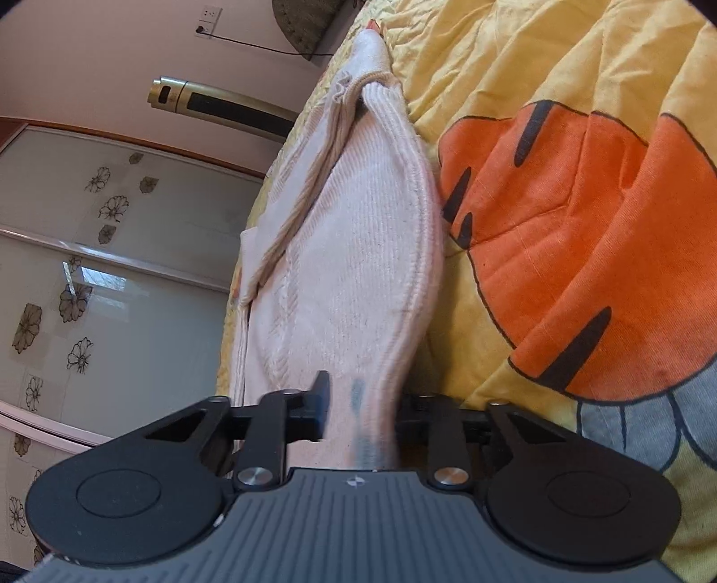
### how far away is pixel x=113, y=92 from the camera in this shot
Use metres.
approximately 1.130 m

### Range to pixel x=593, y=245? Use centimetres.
approximately 8.2 cm

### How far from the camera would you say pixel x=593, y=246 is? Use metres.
approximately 0.083 m

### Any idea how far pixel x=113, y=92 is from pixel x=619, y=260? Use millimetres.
approximately 1992 mm

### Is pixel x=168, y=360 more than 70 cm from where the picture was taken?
yes

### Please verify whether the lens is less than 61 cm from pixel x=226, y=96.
no

